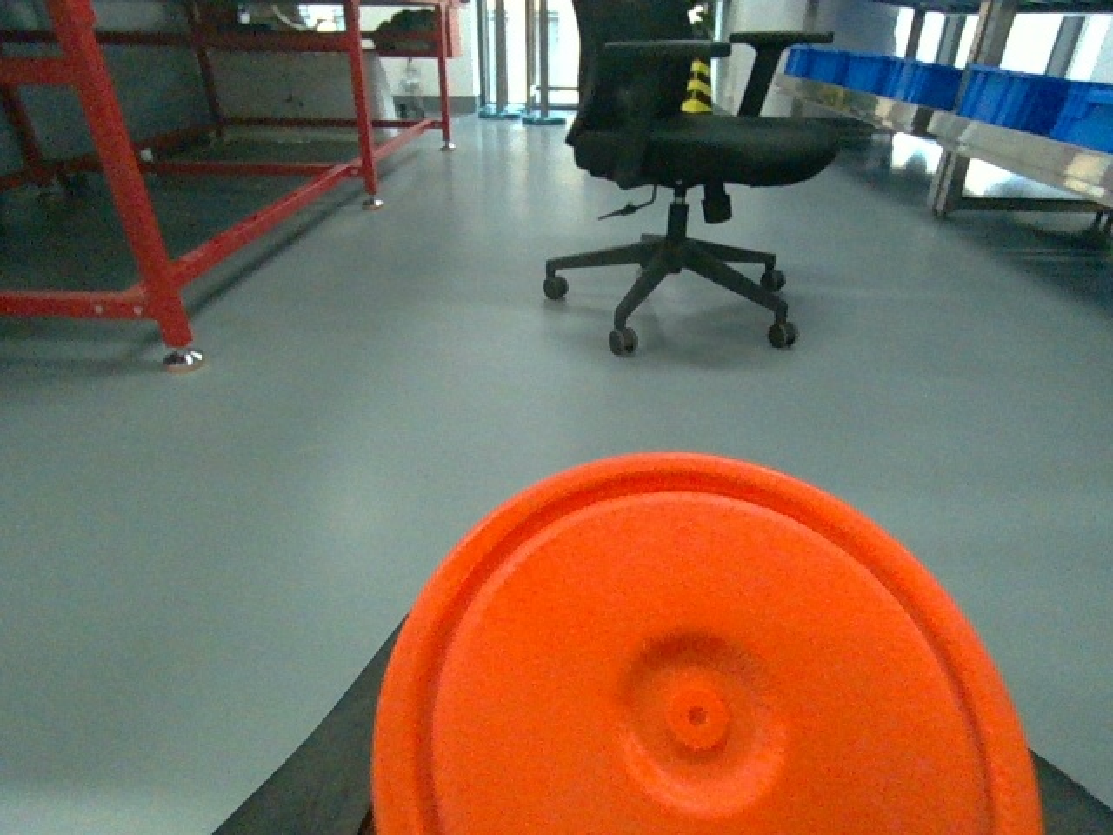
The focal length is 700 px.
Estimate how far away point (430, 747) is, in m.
0.07
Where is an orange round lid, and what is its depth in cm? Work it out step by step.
Location: (705, 670)
Endpoints: (397, 644), (981, 644)
Size in the image = 981 − 397 = 584 px
Actual size ≈ 5.7 cm
Depth = focal length × actual size ÷ size in the image = 700 × 5.7 ÷ 584 = 6.8 cm
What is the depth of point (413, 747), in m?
0.07
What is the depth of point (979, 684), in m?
0.07
